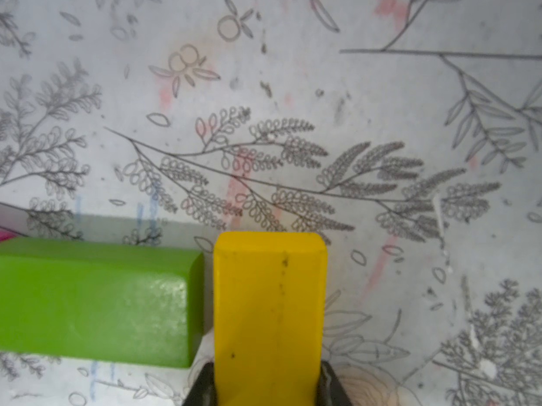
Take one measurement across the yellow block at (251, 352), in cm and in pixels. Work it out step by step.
Physical span ≈ 2.9 cm
Endpoints: (215, 352), (320, 352)
Apparent span = 320 - 215 = 105 px
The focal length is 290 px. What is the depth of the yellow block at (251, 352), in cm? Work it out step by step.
Distance from the camera = focal length * physical span / apparent span = 290 * 2.9 / 105 = 8.0 cm
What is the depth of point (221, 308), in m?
0.077
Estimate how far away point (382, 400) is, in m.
0.099
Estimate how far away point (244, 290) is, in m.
0.076
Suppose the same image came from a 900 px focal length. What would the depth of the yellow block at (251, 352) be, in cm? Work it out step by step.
Distance from the camera = focal length * physical span / apparent span = 900 * 2.9 / 105 = 24.9 cm
